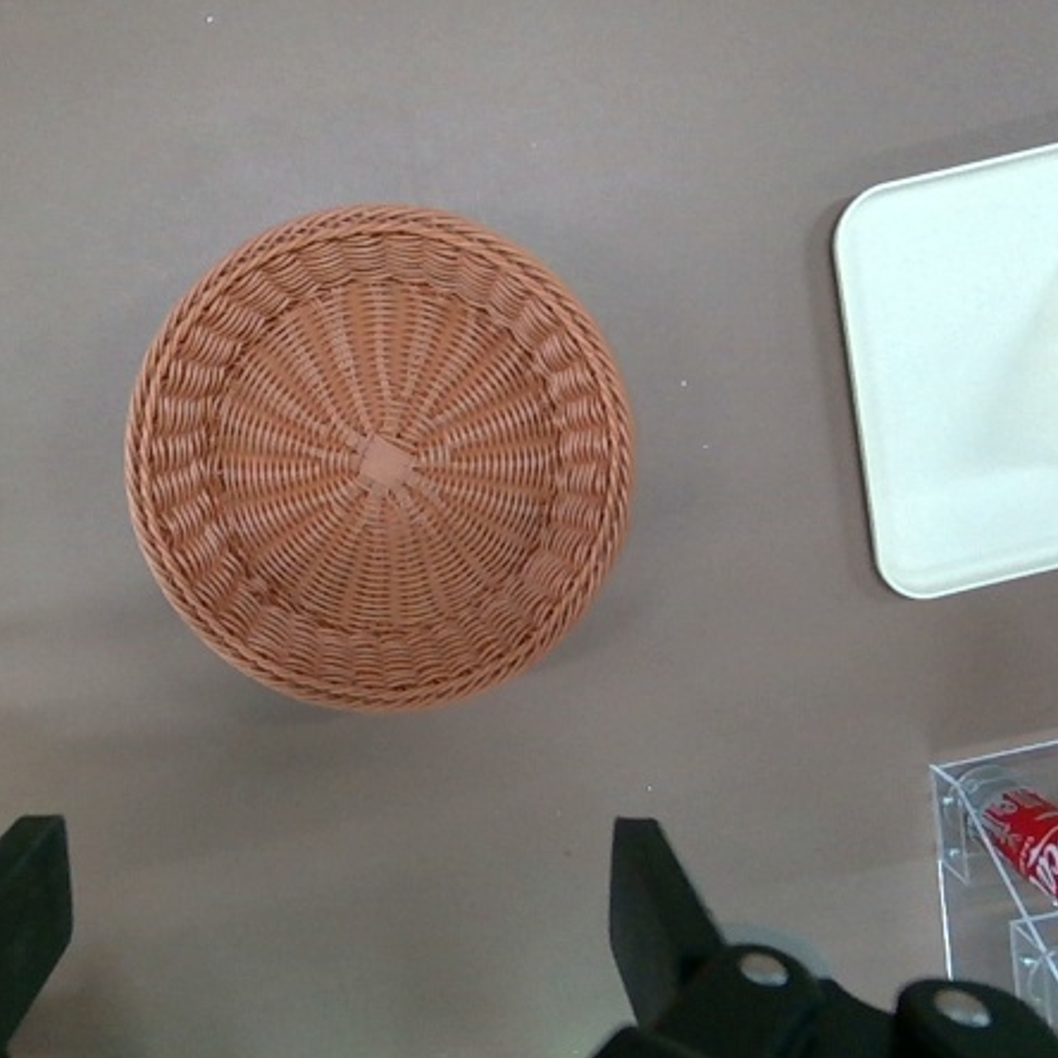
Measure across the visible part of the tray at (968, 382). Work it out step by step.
Actual size ~ 26.4 cm
Edges: (998, 157), (1054, 566)
Size in the image = sqrt((1054 - 998)**2 + (566 - 157)**2) = 413 px
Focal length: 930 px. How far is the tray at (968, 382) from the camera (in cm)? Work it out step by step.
Depth = focal length * actual size / size in the image = 930 * 26.4 / 413 = 59.4 cm
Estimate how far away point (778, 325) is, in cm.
57.6
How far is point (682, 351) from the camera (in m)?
0.577
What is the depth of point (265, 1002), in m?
0.658
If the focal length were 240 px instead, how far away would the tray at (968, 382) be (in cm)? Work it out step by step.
Depth = focal length * actual size / size in the image = 240 * 26.4 / 413 = 15.3 cm
